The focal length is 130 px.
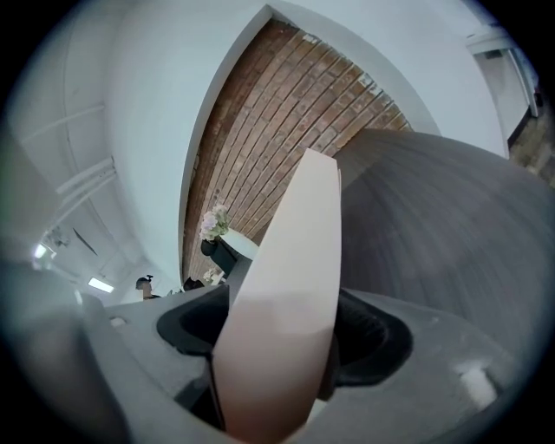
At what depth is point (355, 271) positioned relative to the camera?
16.2 cm

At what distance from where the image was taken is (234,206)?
0.98 meters

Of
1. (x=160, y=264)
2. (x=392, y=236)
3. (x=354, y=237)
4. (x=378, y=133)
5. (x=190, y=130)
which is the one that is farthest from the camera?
(x=160, y=264)

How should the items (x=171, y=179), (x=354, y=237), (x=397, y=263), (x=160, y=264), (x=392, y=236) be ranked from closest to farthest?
1. (x=397, y=263)
2. (x=392, y=236)
3. (x=354, y=237)
4. (x=171, y=179)
5. (x=160, y=264)

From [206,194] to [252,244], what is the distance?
0.69m

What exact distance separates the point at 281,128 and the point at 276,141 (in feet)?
0.24

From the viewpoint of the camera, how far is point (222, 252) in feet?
3.92

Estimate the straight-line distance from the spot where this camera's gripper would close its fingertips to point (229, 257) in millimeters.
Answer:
1185

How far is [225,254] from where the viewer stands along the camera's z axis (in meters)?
1.18

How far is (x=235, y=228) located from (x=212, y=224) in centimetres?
63.5

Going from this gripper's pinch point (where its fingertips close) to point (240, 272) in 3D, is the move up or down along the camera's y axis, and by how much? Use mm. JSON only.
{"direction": "down", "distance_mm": 240}

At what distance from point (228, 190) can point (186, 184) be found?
34.5 cm

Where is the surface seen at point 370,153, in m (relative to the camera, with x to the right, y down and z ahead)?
(0.268, -0.198, 0.306)

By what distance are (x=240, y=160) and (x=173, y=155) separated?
18.65 inches

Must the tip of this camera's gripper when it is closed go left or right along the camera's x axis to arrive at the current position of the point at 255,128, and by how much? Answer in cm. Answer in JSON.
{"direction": "left", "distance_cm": 11.2}

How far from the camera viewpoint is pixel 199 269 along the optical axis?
209.2 cm

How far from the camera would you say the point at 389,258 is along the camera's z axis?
129 mm

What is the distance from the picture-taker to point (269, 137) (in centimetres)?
62.1

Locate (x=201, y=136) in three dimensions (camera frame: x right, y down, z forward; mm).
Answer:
(-460, -515, 646)

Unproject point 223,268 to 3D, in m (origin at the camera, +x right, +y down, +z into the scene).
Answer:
(-0.609, 0.525, 1.362)

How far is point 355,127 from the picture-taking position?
484mm

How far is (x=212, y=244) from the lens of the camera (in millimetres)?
1191

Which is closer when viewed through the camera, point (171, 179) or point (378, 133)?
point (378, 133)

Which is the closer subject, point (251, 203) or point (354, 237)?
point (354, 237)

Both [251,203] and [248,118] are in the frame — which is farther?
[251,203]

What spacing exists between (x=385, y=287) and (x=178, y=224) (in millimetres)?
1518

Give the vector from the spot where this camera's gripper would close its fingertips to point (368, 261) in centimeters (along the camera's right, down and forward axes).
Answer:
(13.2, 0.2, 5.0)
